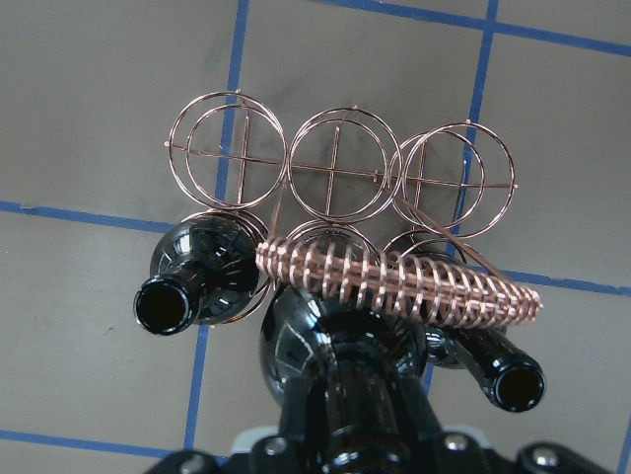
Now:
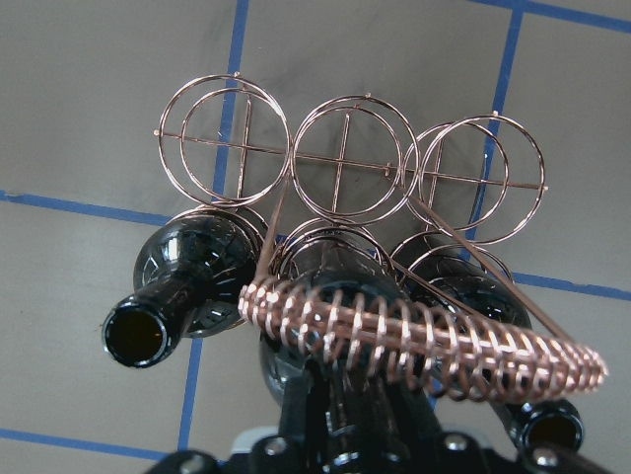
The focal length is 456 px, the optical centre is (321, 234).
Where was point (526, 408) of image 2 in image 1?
[496, 364]
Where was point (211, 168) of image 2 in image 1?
[213, 178]
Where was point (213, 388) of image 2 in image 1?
[217, 386]
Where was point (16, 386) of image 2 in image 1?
[29, 390]
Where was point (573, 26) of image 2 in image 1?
[538, 43]
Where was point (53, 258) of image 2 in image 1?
[66, 266]
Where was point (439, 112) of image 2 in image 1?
[420, 123]
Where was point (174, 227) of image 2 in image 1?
[184, 226]
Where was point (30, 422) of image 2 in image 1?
[42, 424]
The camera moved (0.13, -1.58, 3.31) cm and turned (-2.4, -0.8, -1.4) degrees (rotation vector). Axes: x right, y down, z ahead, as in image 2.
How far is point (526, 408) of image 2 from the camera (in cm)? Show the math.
In image 1: (496, 364)
Lens distortion: small
Without the rotation = (496, 364) rotated by (2.4, 0.8, 1.4) degrees = (498, 348)
Shift in y = 348 - 408 = -60 px
Pixels from centre = 348 - 234 = 114 px
Depth = (focal length * move down - pixels from centre * move ahead) / shift = (456 * (-1.58) - 114 * 3.31) / (-60) = (-720.48 - 377.34) / (-60) = -1097.82 / (-60) = 18.3 cm
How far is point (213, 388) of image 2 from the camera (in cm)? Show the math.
In image 1: (217, 386)
Lens distortion: small
Without the rotation = (217, 386) rotated by (2.4, 0.8, 1.4) degrees = (222, 362)
Shift in y = 362 - 388 = -26 px
Pixels from centre = 362 - 234 = 128 px
Depth = (focal length * move down - pixels from centre * move ahead) / shift = (456 * (-1.58) - 128 * 3.31) / (-26) = (-720.48 - 423.68) / (-26) = -1144.16 / (-26) = 44.0 cm
